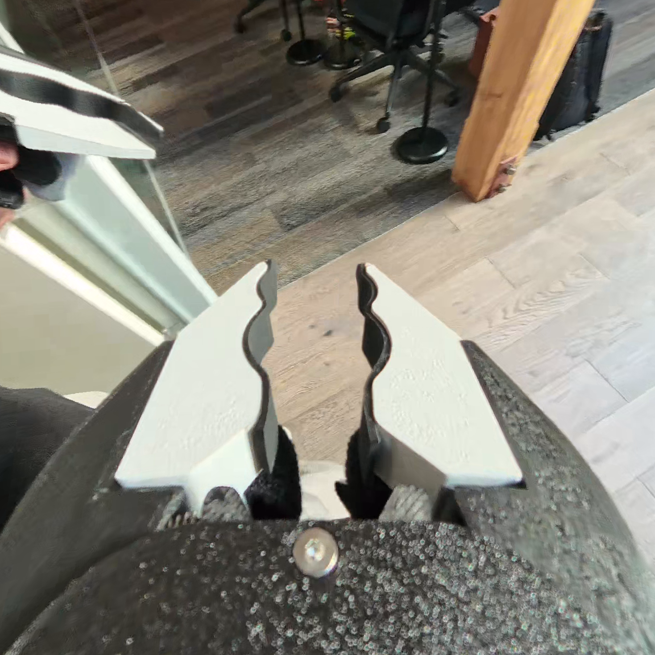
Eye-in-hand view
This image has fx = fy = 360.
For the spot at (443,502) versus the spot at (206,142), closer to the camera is the spot at (443,502).
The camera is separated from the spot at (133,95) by 220.5 centimeters.
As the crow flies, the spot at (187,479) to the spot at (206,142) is 227.4 centimeters.
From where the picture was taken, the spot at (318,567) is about 5.5 centimeters away.
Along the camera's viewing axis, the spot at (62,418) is 27.0 centimeters out.
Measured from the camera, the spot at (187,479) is 6.4 centimeters away.
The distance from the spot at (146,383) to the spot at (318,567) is 5.3 centimeters.
